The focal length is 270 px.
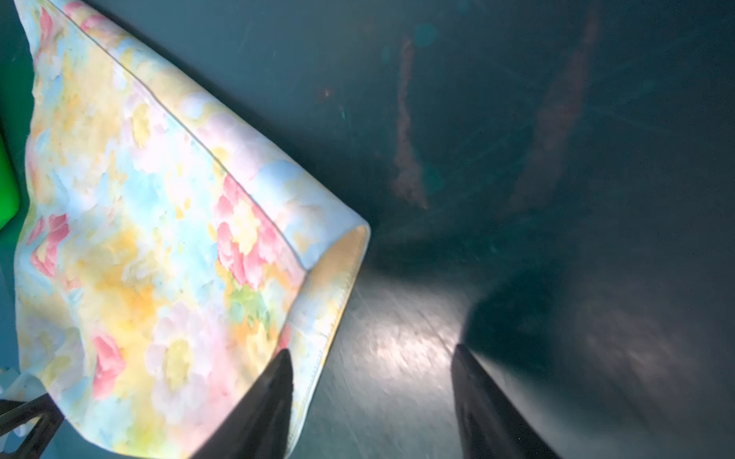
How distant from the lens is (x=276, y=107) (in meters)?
0.123

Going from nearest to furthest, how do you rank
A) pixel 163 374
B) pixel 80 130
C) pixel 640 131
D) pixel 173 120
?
pixel 640 131
pixel 173 120
pixel 163 374
pixel 80 130

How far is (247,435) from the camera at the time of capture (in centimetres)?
6.2

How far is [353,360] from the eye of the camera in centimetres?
12.9

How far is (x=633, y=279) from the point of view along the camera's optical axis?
76 mm

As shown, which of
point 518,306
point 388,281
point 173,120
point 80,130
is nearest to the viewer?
point 518,306

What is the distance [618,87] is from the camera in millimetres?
70

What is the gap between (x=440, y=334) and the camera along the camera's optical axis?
106 mm

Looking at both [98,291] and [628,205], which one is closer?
[628,205]

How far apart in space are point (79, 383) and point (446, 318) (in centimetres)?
24.0

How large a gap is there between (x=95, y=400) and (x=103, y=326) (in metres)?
0.042

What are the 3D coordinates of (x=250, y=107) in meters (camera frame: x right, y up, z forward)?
(-0.059, 0.057, 0.131)

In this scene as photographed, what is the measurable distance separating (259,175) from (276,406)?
74 millimetres

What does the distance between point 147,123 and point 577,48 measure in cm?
19.6

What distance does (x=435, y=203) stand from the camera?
97mm

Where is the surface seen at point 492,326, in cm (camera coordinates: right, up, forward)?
(4.4, -3.2, 9.6)

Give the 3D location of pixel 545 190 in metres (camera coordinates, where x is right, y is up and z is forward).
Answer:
(0.054, 0.011, 0.082)

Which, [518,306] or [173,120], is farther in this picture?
[173,120]

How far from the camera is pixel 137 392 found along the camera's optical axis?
0.163 m

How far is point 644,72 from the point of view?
67mm

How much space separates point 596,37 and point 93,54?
0.843 feet

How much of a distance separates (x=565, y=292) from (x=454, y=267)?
3.3cm
